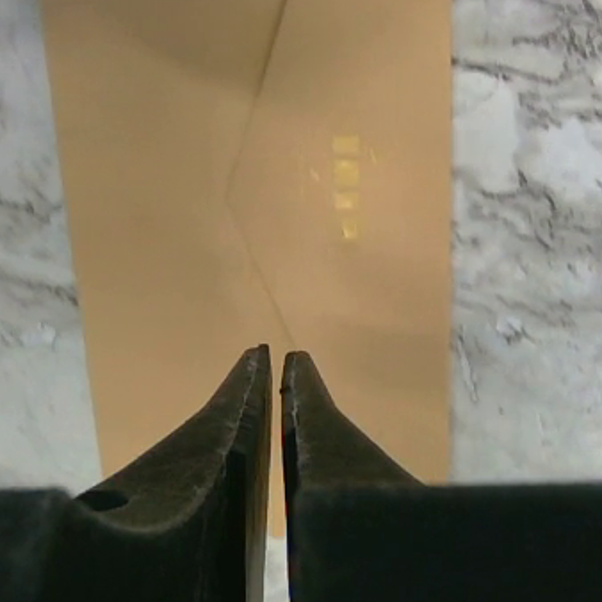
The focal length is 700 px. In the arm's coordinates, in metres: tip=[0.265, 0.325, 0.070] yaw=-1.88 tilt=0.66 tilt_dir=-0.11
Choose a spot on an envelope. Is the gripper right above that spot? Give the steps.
Envelope: at (250, 54)
Spot straight below the gripper: (313, 303)
Gap right in the picture: about -0.016 m
Gap up in the picture: about 0.069 m
Picture right, in the arm's axes = (cos(yaw), sin(yaw)) = (cos(-1.88), sin(-1.88)) = (-0.304, -0.953)
Picture up, in the arm's axes = (-sin(yaw), cos(yaw)) = (0.953, -0.304)
Move = gap right * picture right + gap up * picture up = -0.016 * (-0.304, -0.953) + 0.069 * (0.953, -0.304) = (0.071, -0.006) m
Goal = tip + move = (0.265, 0.325) + (0.071, -0.006) = (0.336, 0.319) m
Length of the move = sqrt(0.071^2 + (-0.006)^2) = 0.071 m
Lined up (within 0.02 m)? 0.071 >= 0.02, so no
